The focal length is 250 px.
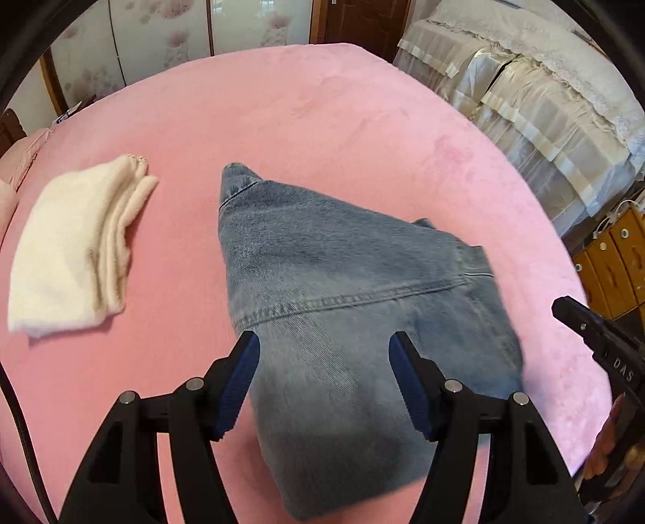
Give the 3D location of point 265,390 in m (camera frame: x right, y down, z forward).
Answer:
(-0.040, 0.084, 0.161)

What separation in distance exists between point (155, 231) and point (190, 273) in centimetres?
9.9

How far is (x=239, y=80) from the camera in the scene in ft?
1.772

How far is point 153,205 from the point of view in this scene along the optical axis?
0.301 metres

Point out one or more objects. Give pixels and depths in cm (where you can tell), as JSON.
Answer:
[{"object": "pink bed", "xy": [323, 121], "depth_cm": 41.7}, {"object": "folded cream garment", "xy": [69, 250]}, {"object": "lace cover", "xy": [544, 101]}]

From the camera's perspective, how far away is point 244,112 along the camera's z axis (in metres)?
0.430

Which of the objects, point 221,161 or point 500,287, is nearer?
point 500,287

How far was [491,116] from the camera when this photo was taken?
745 millimetres

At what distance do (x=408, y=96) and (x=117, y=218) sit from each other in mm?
717

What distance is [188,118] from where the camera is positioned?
426 mm

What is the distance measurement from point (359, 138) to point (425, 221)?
0.701 feet

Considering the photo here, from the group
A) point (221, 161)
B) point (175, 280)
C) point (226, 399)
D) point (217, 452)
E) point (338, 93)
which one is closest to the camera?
point (226, 399)

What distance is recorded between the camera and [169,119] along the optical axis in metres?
0.432

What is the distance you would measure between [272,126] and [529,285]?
0.521 meters

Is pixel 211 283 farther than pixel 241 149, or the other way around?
pixel 241 149

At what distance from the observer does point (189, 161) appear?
13.72 inches

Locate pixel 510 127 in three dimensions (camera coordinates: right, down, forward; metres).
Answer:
(0.811, -0.624, 0.686)

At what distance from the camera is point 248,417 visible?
195 mm
